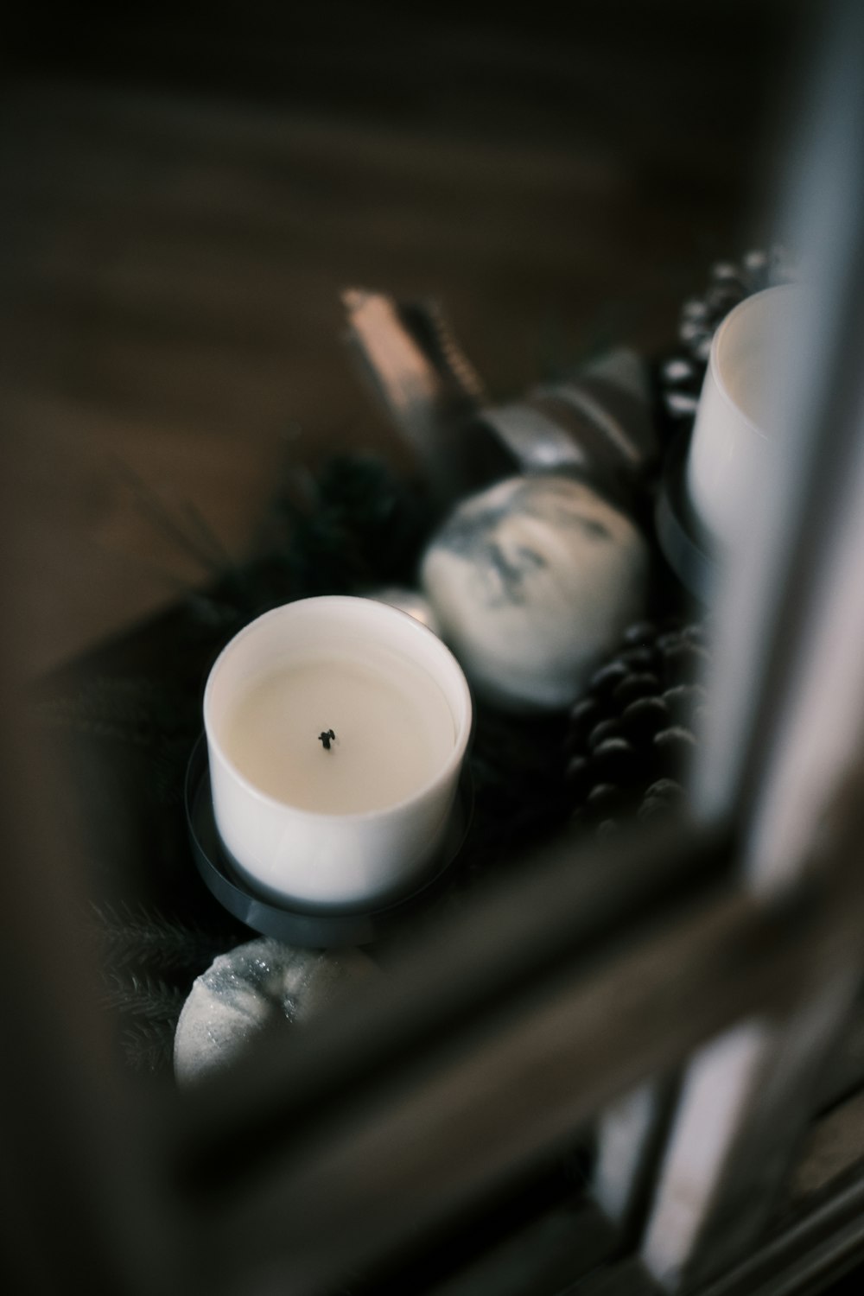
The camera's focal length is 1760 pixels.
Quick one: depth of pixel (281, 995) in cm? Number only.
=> 48.8
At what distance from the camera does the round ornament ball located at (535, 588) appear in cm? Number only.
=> 58.2
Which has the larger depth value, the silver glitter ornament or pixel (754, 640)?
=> silver glitter ornament
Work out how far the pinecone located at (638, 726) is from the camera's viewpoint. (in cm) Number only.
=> 53.9
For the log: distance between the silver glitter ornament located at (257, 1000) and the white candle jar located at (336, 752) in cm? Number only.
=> 8.4
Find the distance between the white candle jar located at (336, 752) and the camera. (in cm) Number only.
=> 53.3
